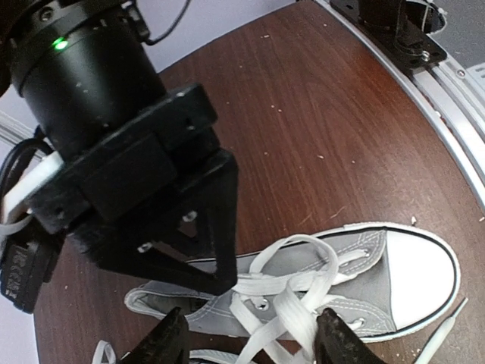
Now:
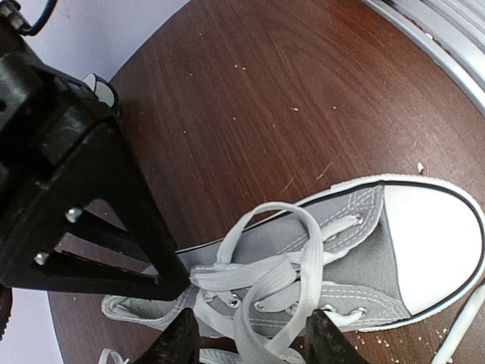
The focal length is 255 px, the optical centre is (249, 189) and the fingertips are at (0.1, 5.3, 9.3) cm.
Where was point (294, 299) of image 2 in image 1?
[313, 307]
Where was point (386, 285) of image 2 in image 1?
[381, 303]
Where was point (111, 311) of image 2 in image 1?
[133, 304]
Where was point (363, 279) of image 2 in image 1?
[365, 297]
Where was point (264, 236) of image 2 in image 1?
[288, 257]
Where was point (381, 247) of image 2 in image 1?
[381, 275]
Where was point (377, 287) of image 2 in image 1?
[375, 304]
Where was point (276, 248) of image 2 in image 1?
[298, 267]
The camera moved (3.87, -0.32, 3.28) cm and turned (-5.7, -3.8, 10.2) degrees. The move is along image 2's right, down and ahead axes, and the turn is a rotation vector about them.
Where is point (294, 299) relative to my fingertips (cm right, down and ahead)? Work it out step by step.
In image 1: (313, 307)
Lens distortion: too large to triangulate
Depth by eye: about 11.5 cm
Right of the camera: about 2.2 cm
Down from the camera: about 5.3 cm
Offset = (right, down, depth) - fingertips = (2.2, 5.3, 11.5) - (0.1, 5.3, 9.3) = (2.1, 0.0, 2.2) cm
Would closing now pinch that exact spot? no
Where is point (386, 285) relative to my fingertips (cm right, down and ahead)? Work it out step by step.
In image 1: (381, 303)
Lens distortion: too large to triangulate
Depth by eye: about 10.3 cm
Right of the camera: about 6.5 cm
Down from the camera: about 4.5 cm
Offset = (right, down, depth) - fingertips = (6.5, 4.5, 10.3) - (0.1, 5.3, 9.3) = (6.4, -0.8, 1.0) cm
Would closing now pinch that exact spot? no
